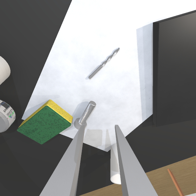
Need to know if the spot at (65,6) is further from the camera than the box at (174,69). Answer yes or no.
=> No.
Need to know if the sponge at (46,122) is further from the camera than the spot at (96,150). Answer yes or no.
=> No.
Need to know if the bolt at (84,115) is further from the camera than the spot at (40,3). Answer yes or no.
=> Yes.
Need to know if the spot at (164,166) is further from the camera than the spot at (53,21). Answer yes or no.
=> Yes.
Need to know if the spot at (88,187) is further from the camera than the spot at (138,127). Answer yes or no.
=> Yes.
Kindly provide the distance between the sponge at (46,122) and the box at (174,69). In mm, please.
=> About 283 millimetres.
